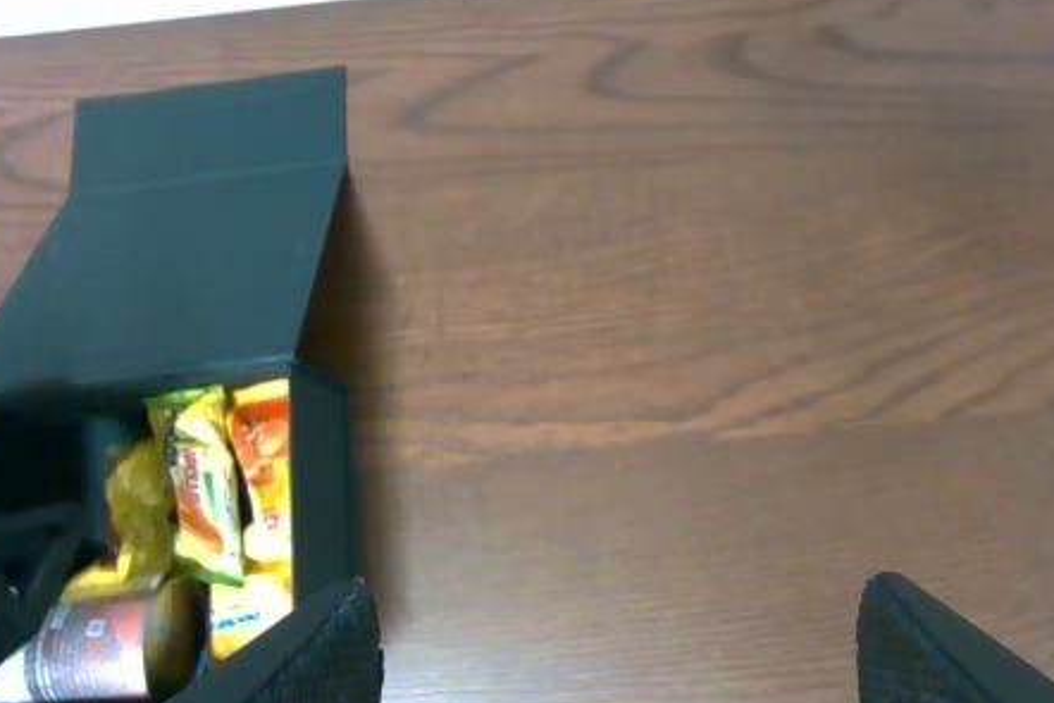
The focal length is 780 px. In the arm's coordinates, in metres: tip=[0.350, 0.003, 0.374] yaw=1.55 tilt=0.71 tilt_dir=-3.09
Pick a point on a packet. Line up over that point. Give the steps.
Packet: pixel (182, 411)
Where the gripper would land: (645, 585)
Offset right in the picture ~ -0.270 m
Offset up in the picture ~ 0.095 m
Picture right, in the arm's axes = (cos(yaw), sin(yaw)) = (cos(1.55), sin(1.55)) = (0.021, 1.000)
Picture up, in the arm's axes = (-sin(yaw), cos(yaw)) = (-1.000, 0.021)
Move = offset right * picture right + offset up * picture up = -0.270 * (0.021, 1.000) + 0.095 * (-1.000, 0.021) = (-0.101, -0.268) m
Goal = tip + move = (0.350, 0.003) + (-0.101, -0.268) = (0.249, -0.265) m
Distance to move = sqrt((-0.101)**2 + (-0.268)**2) = 0.286 m
Lined up before moving (within 0.02 m)? 0.286 >= 0.02, so no
